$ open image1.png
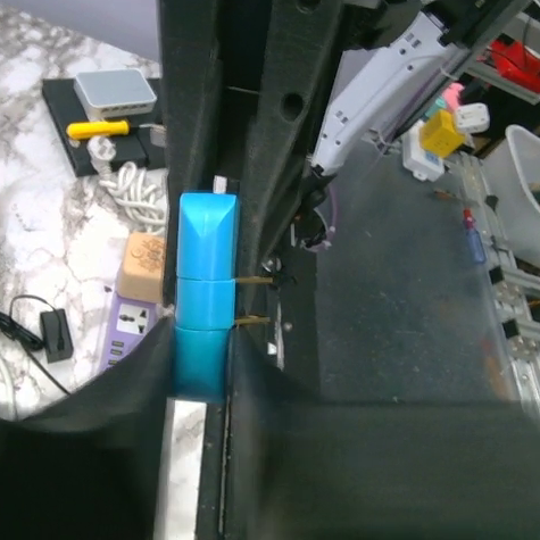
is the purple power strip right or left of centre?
left
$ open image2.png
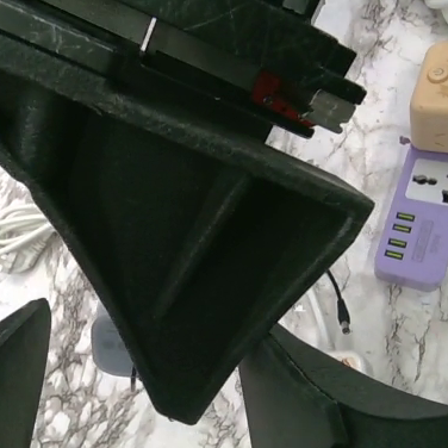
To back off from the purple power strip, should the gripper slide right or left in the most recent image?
left
